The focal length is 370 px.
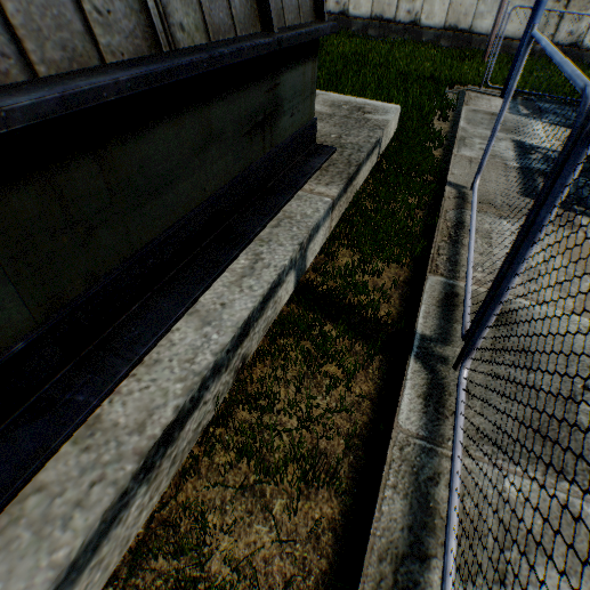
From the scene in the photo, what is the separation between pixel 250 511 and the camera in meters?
2.46

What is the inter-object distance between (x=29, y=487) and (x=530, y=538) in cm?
280

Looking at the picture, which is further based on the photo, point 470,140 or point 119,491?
point 470,140

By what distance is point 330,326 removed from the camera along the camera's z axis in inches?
144

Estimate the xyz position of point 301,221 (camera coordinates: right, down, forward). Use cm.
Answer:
(9, -77, 380)

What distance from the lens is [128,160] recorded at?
92.6 inches

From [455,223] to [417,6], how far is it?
17843 mm

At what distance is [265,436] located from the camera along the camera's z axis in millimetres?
2830

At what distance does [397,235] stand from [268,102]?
225 cm

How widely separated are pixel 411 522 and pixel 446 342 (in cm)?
158

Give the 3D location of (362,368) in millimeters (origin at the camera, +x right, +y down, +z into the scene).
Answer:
(611, 643, 3240)

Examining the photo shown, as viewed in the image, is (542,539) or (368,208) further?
(368,208)

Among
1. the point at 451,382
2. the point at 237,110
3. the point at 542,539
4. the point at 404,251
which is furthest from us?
the point at 404,251

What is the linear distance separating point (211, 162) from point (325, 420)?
236cm

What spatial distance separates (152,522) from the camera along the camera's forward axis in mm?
2408

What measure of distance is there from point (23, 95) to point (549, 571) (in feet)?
11.8

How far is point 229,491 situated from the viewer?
101 inches

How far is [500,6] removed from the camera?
12.4 meters

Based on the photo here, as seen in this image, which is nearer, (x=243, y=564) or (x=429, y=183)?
(x=243, y=564)

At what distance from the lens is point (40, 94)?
1585mm

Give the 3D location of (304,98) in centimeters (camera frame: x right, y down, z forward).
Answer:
(13, -253, 459)

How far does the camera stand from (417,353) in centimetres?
321

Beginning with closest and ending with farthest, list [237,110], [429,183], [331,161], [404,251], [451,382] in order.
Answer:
[451,382] → [237,110] → [404,251] → [331,161] → [429,183]
